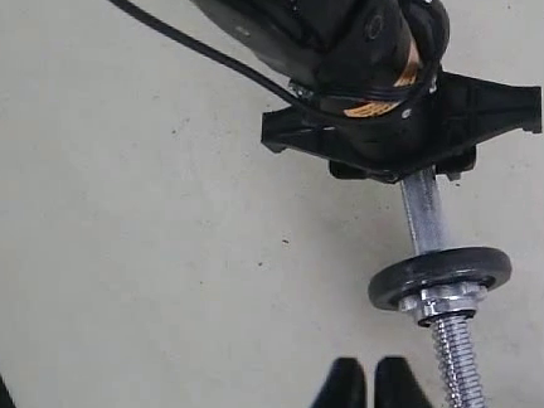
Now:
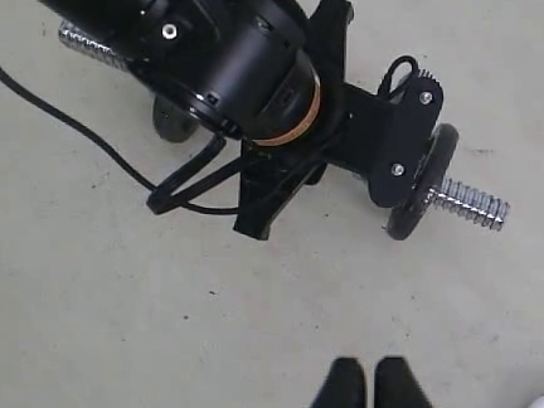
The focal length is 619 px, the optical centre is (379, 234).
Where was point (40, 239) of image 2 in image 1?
[124, 182]
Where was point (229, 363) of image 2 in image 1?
[301, 311]
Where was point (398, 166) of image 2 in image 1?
moved
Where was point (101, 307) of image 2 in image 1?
[179, 250]
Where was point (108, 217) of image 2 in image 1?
[187, 162]
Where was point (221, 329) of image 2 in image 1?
[293, 277]
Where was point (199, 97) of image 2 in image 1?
moved
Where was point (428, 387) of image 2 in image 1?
[498, 347]
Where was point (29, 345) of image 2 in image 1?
[112, 283]
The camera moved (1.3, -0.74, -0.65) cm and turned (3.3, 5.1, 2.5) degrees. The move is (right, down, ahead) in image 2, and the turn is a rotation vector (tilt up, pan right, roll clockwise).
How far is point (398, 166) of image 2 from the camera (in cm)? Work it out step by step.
Same point in image 1: it moved, so can't triangulate
Depth by eye ≈ 32.3 cm
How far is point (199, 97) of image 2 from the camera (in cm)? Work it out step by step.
Same point in image 1: it moved, so can't triangulate
Depth by eye ≈ 24.7 cm
